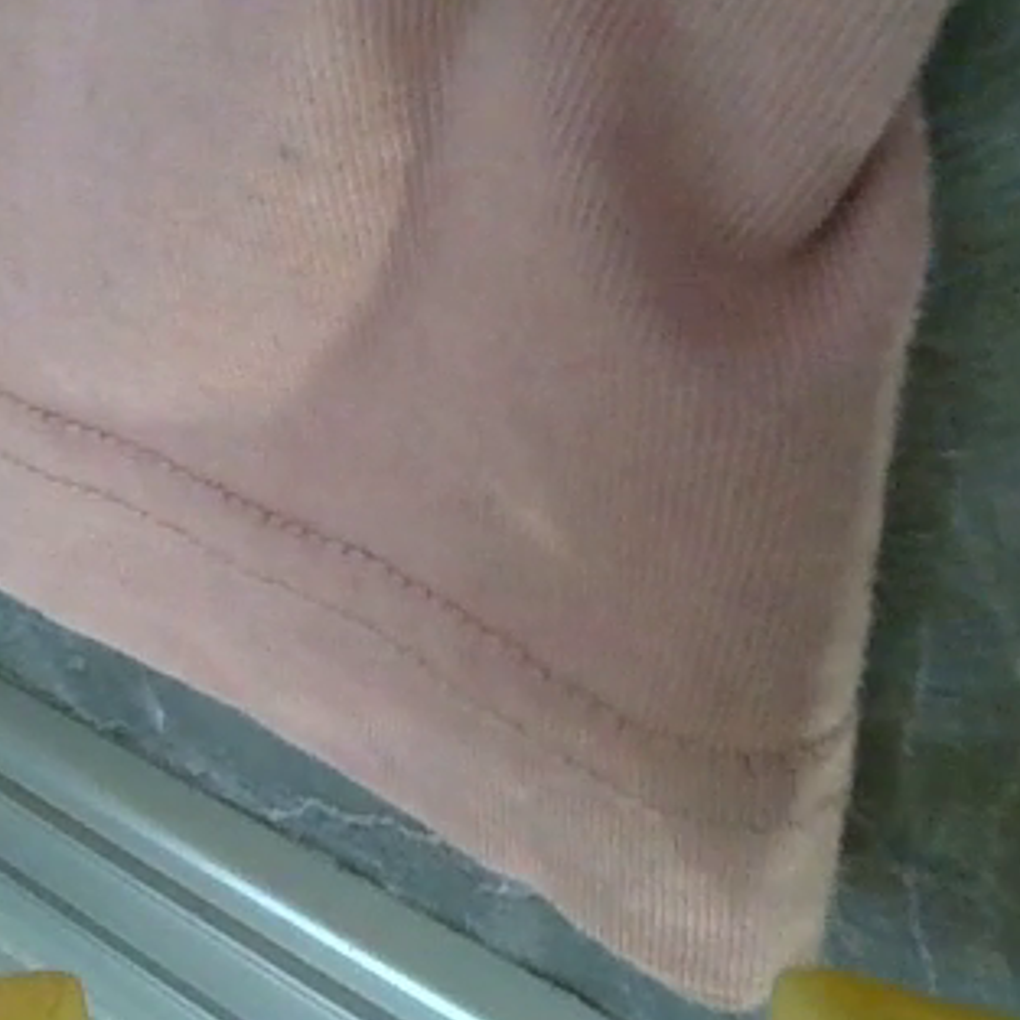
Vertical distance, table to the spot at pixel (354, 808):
0 cm.
